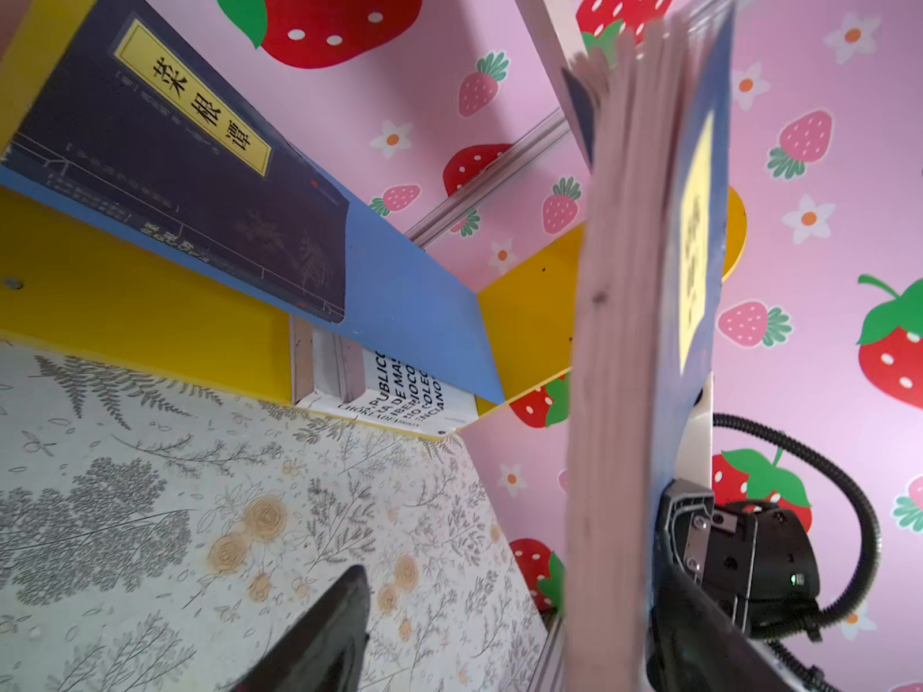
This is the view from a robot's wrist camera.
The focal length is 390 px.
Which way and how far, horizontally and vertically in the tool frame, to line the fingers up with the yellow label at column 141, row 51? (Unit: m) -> Aligning the claw with the yellow label at column 141, row 51 in the gripper frame takes 0.220 metres left and 0.140 metres up.
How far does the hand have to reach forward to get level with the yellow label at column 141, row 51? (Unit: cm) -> The fingertips would draw level with the yellow label at column 141, row 51 after a forward move of 22.8 centimetres.
